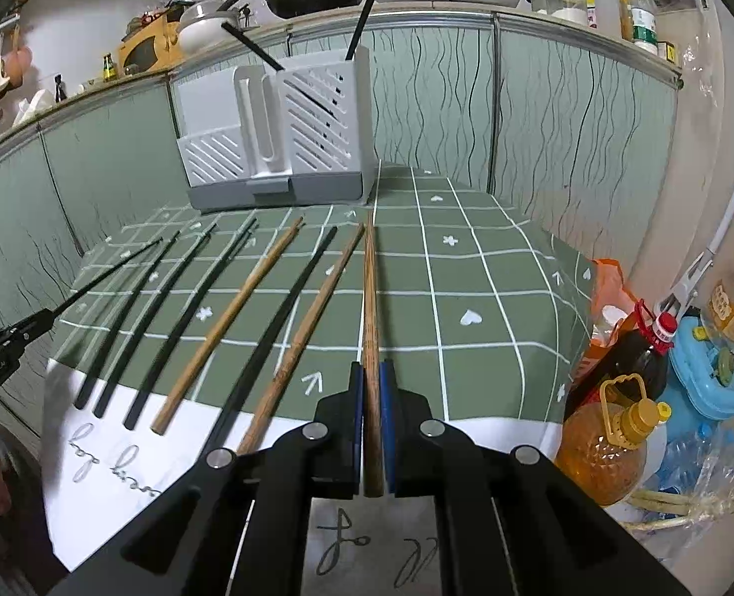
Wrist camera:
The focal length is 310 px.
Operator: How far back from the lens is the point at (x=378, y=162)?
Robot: Roughly 18.2 inches.
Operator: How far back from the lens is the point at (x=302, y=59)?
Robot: Roughly 11.3 inches.
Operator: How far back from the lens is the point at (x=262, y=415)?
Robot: Roughly 5.9 inches.
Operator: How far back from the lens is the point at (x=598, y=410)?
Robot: Roughly 11.8 inches.
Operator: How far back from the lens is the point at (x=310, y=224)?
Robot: Roughly 11.9 inches.
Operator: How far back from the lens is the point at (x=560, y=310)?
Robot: Roughly 8.0 inches.
